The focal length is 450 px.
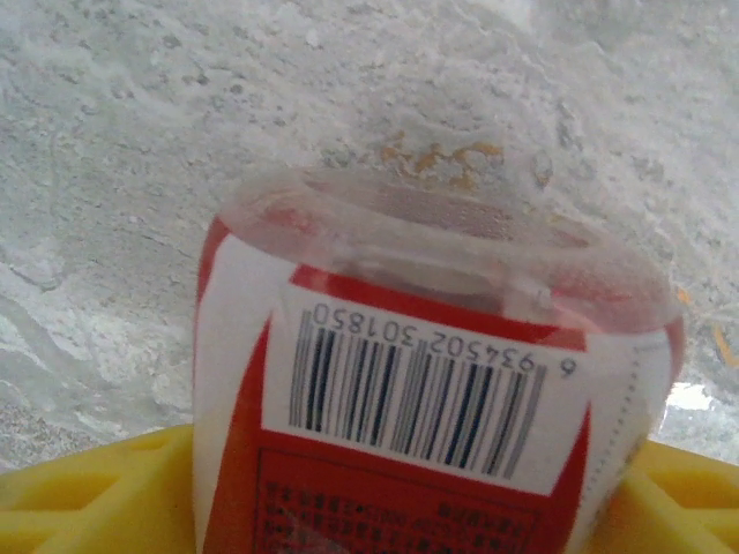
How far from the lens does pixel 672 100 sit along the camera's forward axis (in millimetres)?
97

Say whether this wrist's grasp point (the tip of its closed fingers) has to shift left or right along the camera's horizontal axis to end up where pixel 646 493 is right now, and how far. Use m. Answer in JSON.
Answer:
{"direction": "right", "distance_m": 0.036}

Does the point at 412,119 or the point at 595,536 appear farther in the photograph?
the point at 412,119

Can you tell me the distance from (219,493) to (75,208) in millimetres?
90

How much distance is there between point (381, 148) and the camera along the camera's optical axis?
10.5 centimetres

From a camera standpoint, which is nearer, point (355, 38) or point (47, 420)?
point (355, 38)

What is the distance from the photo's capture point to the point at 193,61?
0.338ft

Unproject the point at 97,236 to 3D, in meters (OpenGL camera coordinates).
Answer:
(-0.073, 0.011, -0.118)

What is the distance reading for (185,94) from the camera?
0.345 feet

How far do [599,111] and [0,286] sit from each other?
0.528 ft

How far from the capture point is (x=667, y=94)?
9.7cm

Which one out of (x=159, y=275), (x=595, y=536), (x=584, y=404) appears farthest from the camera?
(x=159, y=275)

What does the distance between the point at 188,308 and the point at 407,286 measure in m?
0.09

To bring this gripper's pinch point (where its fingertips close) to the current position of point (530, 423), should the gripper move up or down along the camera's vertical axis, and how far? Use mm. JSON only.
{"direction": "up", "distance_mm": 18}

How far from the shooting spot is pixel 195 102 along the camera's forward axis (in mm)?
106

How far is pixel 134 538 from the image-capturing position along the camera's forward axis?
0.06 m

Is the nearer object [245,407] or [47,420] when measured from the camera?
[245,407]

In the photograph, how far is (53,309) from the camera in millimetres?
126

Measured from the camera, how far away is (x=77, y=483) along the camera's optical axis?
7.0 centimetres

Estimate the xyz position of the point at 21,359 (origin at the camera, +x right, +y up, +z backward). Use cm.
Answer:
(-10.4, -2.4, -13.2)

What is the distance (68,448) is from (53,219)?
0.07 metres

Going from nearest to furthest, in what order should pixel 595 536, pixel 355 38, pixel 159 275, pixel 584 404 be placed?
pixel 584 404, pixel 595 536, pixel 355 38, pixel 159 275

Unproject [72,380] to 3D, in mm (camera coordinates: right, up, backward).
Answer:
(-89, -30, -132)

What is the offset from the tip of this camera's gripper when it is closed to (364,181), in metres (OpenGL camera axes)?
(-0.004, 0.057, -0.010)

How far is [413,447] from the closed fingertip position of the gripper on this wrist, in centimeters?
4.0

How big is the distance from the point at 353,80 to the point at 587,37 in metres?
0.05

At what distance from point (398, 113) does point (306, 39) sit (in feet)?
0.09
